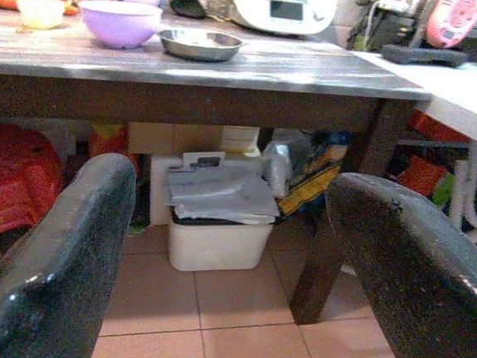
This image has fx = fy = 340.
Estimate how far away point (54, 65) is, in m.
0.475
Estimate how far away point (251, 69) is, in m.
0.568
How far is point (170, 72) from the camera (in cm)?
50.7
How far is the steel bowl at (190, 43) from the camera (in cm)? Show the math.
Real span ~ 13.0 cm
Edges: (161, 41), (238, 48)
Apparent span = sqrt((238 - 161)**2 + (48 - 41)**2) = 77 px
Depth = focal length * real span / apparent span = 340 * 13.0 / 77 = 57.4 cm
